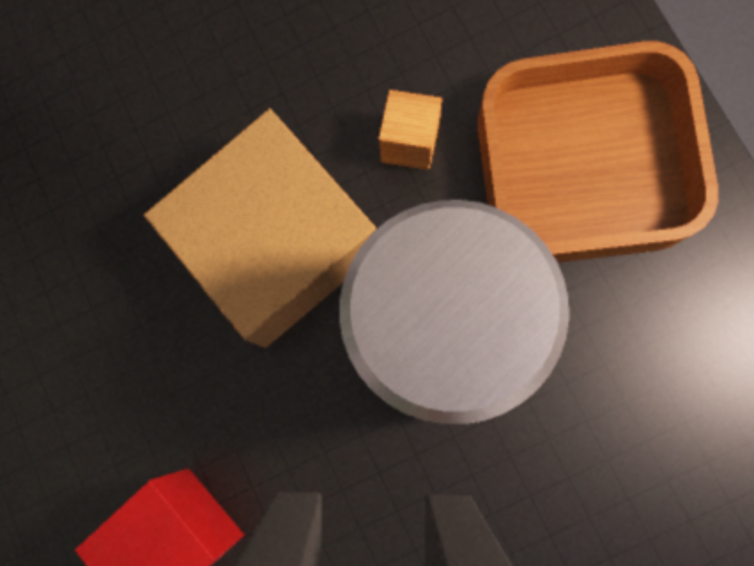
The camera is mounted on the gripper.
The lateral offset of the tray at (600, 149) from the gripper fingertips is 11.8 centimeters to the right.
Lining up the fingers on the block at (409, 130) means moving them 1.8 centimeters to the right and 12.9 centimeters up.
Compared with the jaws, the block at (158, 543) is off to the left.
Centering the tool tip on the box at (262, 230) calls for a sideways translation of 5.1 centimeters to the left.
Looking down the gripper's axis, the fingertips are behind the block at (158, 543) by 11.8 centimeters.
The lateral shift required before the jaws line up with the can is 2.6 centimeters to the right.
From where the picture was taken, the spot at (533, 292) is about 17.4 centimeters away.
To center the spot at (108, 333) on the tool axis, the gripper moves 14.4 centimeters to the left and 2.7 centimeters up.
